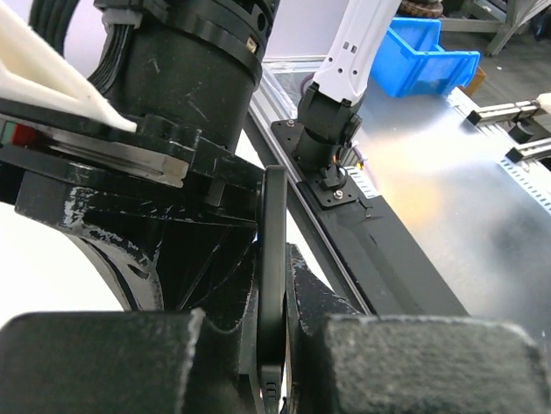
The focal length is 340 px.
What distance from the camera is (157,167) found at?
8.5 cm

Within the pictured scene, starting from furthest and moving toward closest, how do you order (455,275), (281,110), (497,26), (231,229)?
(497,26) → (281,110) → (455,275) → (231,229)

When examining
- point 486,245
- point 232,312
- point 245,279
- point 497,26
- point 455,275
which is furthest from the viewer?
point 497,26

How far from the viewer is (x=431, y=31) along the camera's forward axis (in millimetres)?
846

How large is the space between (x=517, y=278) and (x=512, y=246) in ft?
0.221

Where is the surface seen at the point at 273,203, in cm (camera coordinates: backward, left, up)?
(-11.7, 0.1, 0.1)

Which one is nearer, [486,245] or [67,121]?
[67,121]

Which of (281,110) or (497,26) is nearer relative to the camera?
(281,110)

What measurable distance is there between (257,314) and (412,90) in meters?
0.825

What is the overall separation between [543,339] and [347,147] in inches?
15.20

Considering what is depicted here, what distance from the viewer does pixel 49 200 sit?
3.36 inches

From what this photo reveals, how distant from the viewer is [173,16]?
0.356ft

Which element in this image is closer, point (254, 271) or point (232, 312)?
point (232, 312)

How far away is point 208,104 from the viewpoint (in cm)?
11.6

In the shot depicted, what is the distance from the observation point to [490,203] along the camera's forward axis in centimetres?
62.9

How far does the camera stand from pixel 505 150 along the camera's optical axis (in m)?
0.743

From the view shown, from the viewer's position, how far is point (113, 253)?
109mm

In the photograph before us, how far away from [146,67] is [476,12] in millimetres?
4221

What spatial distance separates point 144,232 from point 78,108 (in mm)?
43

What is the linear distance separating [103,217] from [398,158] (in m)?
0.629

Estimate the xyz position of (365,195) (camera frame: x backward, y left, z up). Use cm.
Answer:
(-56.4, -14.8, 1.9)

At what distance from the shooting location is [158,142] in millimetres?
85

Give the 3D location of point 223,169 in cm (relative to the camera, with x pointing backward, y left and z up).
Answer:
(-11.4, 1.7, 1.2)
